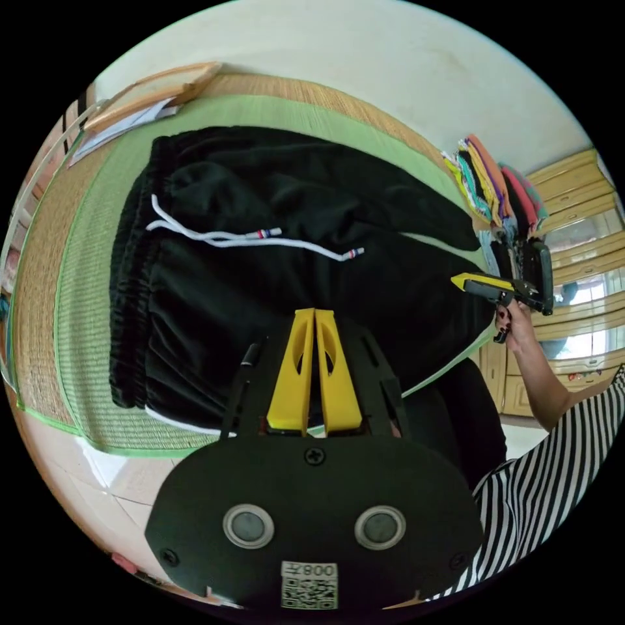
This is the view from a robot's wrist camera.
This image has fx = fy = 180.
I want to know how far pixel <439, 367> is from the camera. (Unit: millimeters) approx. 303 mm
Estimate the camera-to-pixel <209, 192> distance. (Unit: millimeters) approx. 181 mm
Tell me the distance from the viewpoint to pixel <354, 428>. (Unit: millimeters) approx. 62 mm
